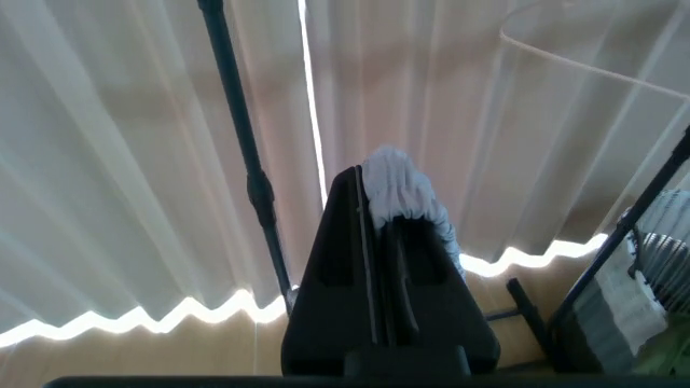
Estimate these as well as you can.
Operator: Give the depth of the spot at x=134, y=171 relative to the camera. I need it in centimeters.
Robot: 84.8
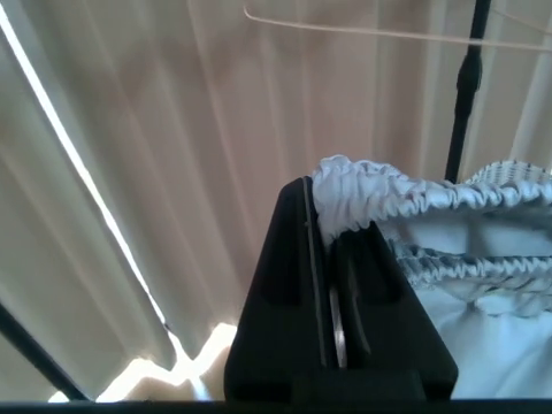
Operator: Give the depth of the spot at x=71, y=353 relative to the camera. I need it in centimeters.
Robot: 101.9
